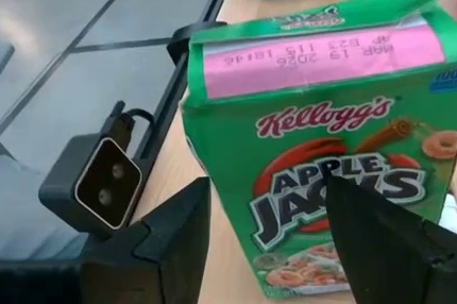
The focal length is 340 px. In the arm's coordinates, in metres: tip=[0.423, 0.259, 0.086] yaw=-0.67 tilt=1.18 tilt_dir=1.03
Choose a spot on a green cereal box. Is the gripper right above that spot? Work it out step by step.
Green cereal box: at (339, 151)
Where the gripper would land: (268, 190)
Error right in the image ≈ 0.023 m
Error up in the image ≈ -0.002 m
Image right, in the arm's axes = (cos(yaw), sin(yaw)) = (cos(-0.67), sin(-0.67)) = (0.784, -0.621)
Image up, in the arm's axes = (-sin(yaw), cos(yaw)) = (0.621, 0.784)
Move = error right × image right + error up × image up = 0.023 × (0.784, -0.621) + (-0.002) × (0.621, 0.784) = (0.017, -0.016) m
Goal = tip + move = (0.423, 0.259) + (0.017, -0.016) = (0.440, 0.243) m
Length of the move = √(0.017² + (-0.016)²) = 0.023 m
Lined up (within 0.02 m)? 0.023 ≥ 0.02, so no
